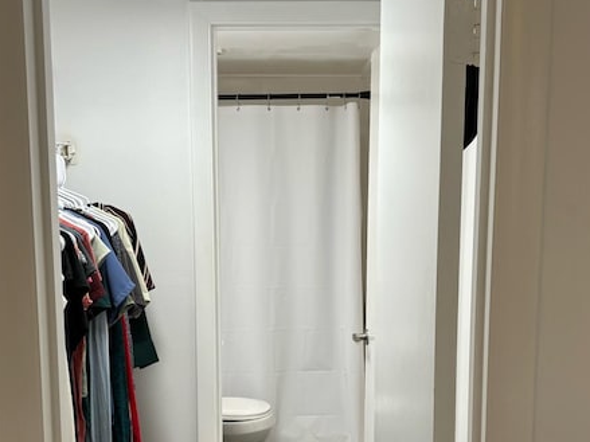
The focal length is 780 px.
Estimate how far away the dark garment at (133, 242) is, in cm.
242.4
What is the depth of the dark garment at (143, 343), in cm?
245.3
